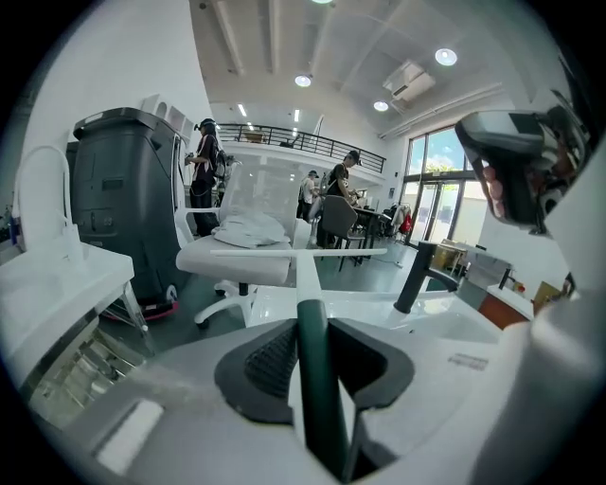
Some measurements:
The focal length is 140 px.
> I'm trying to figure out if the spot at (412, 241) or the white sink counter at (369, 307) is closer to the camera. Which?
Going with the white sink counter at (369, 307).
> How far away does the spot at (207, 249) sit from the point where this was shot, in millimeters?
Estimated at 488 millimeters.
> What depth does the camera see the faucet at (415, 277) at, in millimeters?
Somewhere near 272 millimeters.
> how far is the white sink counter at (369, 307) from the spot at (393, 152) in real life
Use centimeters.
I'd say 670.1 centimeters.
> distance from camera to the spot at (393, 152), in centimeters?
That's 463.0 centimeters.
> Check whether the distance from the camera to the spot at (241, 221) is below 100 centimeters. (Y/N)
Y
